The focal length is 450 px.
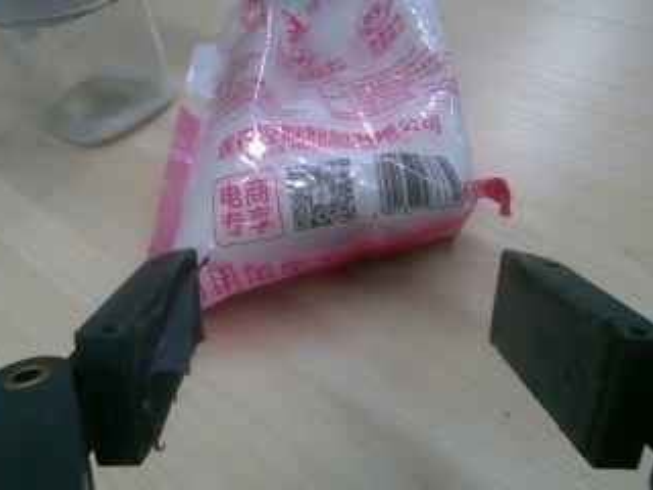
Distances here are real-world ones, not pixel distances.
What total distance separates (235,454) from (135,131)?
0.188 metres

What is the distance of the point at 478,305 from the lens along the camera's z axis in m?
0.176

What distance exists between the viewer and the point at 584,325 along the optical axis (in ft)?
0.243

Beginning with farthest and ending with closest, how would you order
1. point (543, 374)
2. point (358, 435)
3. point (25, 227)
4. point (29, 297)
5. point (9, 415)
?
1. point (25, 227)
2. point (29, 297)
3. point (358, 435)
4. point (543, 374)
5. point (9, 415)

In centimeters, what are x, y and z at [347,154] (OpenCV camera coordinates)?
(0.7, -3.1, 15.3)

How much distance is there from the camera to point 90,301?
177mm

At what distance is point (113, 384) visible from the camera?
2.49 inches

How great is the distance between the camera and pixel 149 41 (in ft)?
0.766

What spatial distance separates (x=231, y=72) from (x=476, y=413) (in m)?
0.159

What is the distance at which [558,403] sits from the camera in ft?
0.265

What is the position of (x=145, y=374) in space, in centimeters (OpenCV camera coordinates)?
(-2.8, 2.0, 6.8)

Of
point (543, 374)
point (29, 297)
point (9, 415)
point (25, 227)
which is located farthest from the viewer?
point (25, 227)

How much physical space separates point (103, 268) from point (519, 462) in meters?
0.173

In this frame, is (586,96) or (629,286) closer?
(629,286)

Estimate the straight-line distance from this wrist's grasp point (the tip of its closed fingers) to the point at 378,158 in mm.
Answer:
55

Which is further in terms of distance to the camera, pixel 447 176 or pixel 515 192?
pixel 515 192

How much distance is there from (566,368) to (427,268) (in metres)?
0.109

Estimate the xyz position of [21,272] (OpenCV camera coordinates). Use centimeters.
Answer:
(-13.3, 1.2, 18.6)

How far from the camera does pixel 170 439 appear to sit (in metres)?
0.143

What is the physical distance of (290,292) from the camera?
0.180 metres

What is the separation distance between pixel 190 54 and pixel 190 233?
0.200 m

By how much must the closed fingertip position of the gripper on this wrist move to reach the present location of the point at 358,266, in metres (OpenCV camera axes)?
(0.010, 0.002, 0.075)

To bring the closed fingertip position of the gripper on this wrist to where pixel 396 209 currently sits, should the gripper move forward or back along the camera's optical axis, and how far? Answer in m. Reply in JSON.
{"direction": "forward", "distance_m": 0.041}

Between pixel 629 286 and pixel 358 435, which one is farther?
pixel 629 286

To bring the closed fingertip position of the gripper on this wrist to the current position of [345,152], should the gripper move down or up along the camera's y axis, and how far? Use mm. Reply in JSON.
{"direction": "up", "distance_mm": 39}

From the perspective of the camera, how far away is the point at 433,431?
0.146 m

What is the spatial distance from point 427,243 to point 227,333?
0.304 feet
